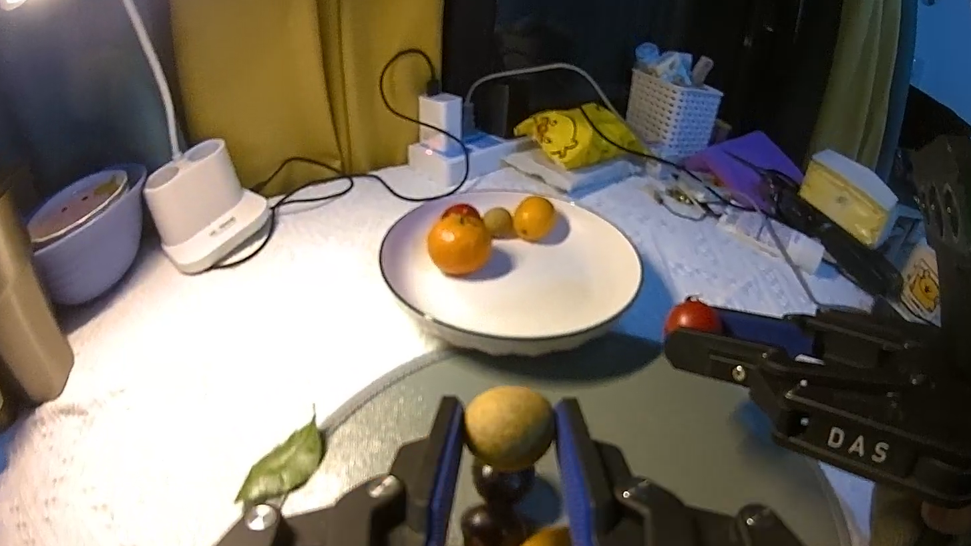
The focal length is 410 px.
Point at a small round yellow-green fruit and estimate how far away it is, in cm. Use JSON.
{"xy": [510, 419], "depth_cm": 10.9}
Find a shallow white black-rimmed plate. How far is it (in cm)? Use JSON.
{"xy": [551, 295], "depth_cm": 27.7}
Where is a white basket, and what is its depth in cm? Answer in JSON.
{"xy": [674, 120], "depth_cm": 44.2}
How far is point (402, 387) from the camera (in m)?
0.216
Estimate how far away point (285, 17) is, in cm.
24.4
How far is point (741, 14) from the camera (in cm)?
69.7
